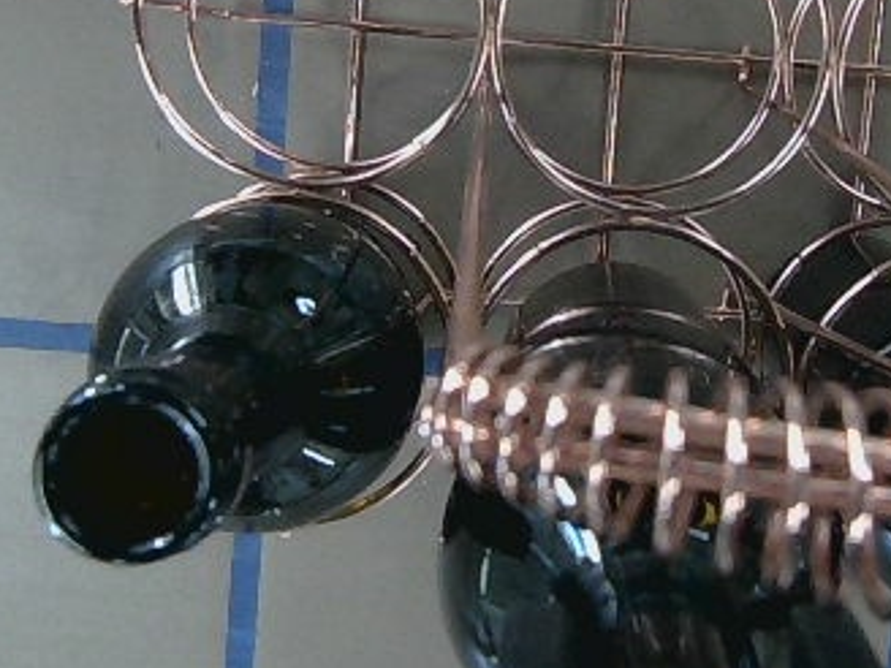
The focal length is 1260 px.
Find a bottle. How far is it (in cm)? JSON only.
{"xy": [245, 403], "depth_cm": 19.3}
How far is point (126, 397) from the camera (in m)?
0.173
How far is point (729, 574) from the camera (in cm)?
17.6
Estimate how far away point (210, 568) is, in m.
0.436
